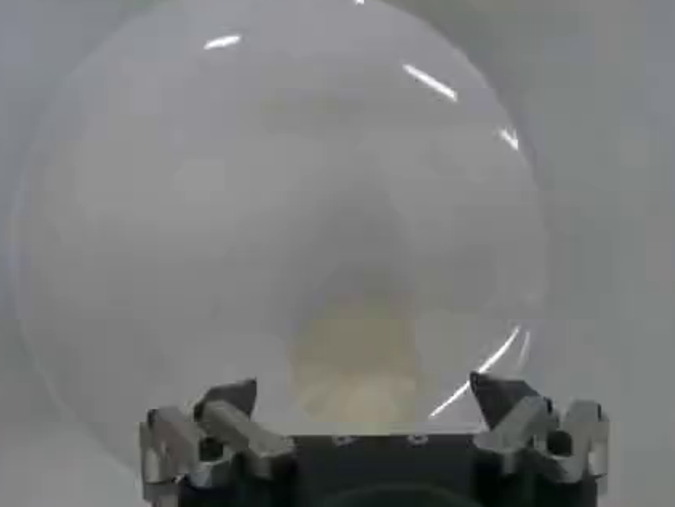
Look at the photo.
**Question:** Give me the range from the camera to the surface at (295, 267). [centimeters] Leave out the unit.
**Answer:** 32

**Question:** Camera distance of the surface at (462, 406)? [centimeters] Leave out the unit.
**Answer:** 33

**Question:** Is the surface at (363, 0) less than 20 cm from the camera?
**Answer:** No.

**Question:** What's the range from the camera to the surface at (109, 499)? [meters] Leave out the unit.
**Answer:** 0.29

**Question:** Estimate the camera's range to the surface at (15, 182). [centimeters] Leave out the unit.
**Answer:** 30

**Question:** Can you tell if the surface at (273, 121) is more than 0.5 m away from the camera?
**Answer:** No.

